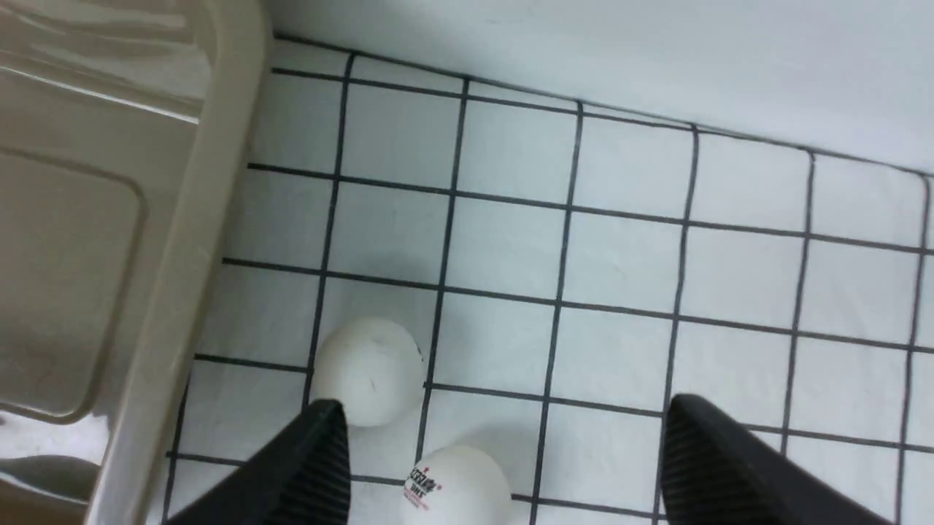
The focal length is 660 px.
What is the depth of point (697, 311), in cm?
26.6
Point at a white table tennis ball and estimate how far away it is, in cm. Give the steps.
Location: (368, 358)
Endpoints: (314, 372), (425, 372)
Size in the image = 425 - 314 = 111 px
True size ~ 3.9 cm
Depth = focal length * true size / size in the image = 660 * 3.9 / 111 = 23.2 cm
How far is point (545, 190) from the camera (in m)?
0.268
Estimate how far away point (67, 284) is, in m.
0.260
